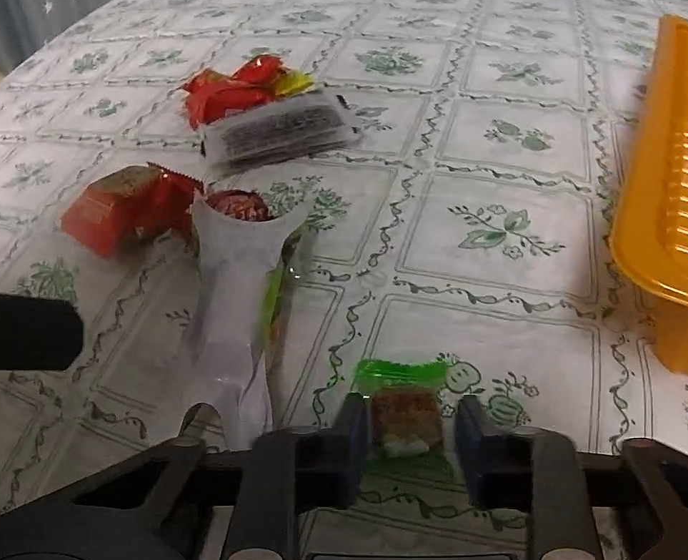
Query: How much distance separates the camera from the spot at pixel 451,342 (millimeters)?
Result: Roughly 191 millimeters.
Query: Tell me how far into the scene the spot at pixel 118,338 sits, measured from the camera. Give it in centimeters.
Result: Close to 21.0 centimeters.
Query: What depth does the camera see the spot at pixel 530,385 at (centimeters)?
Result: The depth is 17.3 centimeters.
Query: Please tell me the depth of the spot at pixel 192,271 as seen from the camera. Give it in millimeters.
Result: It's about 233 millimeters away.
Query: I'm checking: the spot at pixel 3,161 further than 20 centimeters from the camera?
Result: yep
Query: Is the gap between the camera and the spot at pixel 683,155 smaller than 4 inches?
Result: nope
